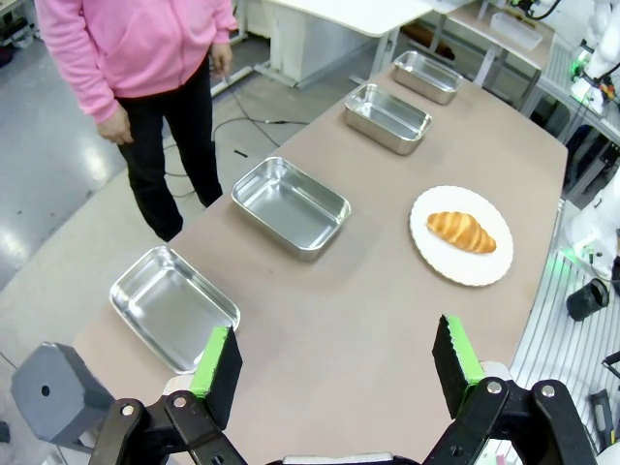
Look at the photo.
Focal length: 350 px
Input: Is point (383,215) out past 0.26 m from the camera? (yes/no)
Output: Yes.
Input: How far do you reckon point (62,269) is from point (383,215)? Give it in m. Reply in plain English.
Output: The distance is about 1.62 m.
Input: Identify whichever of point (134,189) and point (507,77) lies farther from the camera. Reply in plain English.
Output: It's point (507,77).
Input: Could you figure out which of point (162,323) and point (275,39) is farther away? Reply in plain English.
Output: Probably point (275,39).
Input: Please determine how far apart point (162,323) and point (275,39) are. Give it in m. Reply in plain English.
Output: Looks like 2.09 m.
